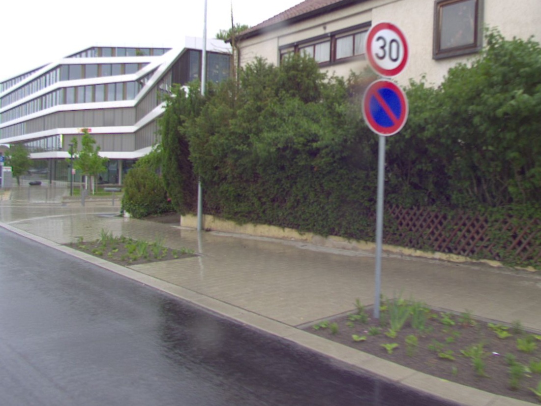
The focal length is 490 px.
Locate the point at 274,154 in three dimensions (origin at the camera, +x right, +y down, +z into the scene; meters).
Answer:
(0.09, -1.03, 10.71)

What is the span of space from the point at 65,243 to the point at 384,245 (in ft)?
26.6

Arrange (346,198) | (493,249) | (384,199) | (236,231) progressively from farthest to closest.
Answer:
(236,231), (346,198), (384,199), (493,249)

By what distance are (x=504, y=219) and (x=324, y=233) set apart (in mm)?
4324

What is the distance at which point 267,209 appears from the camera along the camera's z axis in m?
12.7

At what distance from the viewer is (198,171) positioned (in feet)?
46.8

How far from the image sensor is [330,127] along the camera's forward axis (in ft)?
31.3

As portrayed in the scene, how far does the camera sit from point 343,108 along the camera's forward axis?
27.6 feet

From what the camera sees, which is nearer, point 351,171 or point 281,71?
point 351,171

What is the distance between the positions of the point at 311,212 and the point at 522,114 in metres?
5.63

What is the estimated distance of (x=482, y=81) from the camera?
21.6 ft

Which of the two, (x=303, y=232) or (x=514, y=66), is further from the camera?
(x=303, y=232)

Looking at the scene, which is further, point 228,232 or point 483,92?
point 228,232

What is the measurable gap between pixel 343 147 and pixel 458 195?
93.0 inches

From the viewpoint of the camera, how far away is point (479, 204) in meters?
7.73

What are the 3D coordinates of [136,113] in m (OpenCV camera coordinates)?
(-21.41, -14.04, 81.31)

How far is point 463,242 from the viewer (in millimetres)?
8871

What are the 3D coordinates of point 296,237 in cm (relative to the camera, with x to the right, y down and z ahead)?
(63, 82, 1187)

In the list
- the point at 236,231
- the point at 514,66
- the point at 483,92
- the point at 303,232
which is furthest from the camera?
the point at 236,231

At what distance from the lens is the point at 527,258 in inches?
281

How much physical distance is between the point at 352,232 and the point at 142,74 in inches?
2907

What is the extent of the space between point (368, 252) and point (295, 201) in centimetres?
244

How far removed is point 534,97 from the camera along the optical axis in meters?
5.71
